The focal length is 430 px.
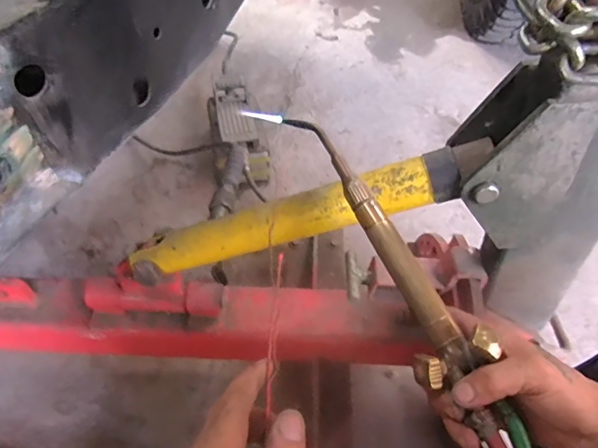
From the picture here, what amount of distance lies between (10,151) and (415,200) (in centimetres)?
36.9

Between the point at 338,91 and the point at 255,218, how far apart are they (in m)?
1.027

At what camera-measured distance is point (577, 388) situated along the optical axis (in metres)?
0.303

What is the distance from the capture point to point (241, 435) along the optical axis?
0.207 meters

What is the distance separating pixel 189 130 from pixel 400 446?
39.80 inches

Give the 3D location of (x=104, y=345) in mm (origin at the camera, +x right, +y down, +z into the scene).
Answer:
(-303, 189, 680)

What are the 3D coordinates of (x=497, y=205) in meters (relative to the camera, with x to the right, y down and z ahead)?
(0.210, -0.020, 0.453)

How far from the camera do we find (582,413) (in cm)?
29.8

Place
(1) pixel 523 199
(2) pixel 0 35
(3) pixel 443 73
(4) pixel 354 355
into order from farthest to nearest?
(3) pixel 443 73 → (4) pixel 354 355 → (1) pixel 523 199 → (2) pixel 0 35

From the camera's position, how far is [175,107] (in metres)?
1.307

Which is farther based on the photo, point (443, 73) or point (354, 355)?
point (443, 73)

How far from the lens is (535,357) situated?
304mm

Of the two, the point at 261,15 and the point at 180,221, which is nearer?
the point at 180,221

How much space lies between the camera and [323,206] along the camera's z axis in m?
0.502

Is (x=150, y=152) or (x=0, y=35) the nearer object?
(x=0, y=35)

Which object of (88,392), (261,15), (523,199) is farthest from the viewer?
(261,15)

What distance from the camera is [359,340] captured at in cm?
66.8

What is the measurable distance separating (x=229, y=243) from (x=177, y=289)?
0.520 feet

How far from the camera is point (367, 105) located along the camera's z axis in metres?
1.400

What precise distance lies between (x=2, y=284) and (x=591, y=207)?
804mm

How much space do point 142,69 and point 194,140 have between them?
1021 millimetres

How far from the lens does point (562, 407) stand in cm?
29.7

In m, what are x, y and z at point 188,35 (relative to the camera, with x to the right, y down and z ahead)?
(-0.090, -0.154, 0.357)
